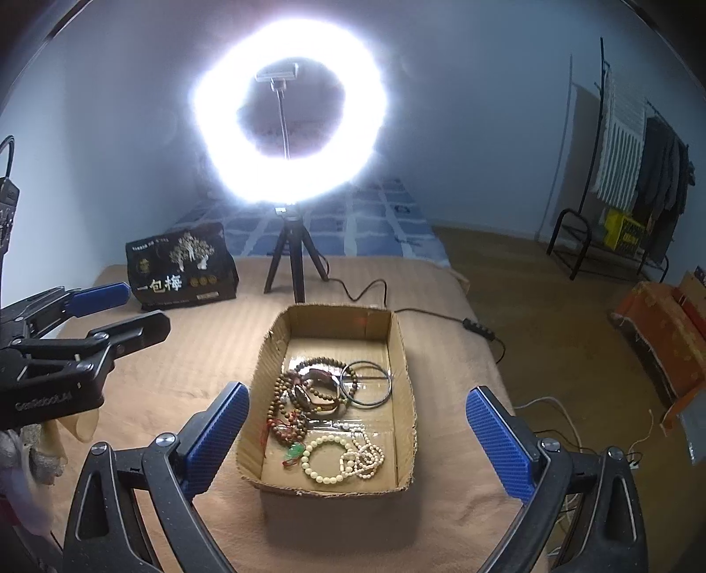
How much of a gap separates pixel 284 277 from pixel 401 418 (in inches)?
15.62

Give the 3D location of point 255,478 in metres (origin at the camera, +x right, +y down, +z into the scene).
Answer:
(-0.107, 0.184, 0.233)

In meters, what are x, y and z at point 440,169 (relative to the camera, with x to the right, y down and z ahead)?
(0.545, -0.869, 1.513)

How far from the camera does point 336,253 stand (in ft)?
2.25

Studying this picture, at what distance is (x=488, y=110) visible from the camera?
1.20 meters

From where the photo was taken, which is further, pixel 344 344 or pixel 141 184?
pixel 141 184

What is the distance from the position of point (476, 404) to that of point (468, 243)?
65.83 inches

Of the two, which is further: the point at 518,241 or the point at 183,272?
the point at 518,241

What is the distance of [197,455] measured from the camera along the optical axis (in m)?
0.07

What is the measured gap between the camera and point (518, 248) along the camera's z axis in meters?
1.59

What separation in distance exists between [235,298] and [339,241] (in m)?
0.34

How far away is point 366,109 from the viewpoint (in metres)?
0.28

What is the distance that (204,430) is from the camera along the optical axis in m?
0.08

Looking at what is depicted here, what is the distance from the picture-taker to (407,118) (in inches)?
51.40

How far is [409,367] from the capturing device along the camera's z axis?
395mm

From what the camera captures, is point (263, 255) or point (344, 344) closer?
point (344, 344)

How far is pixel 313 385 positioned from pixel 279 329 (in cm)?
9.5
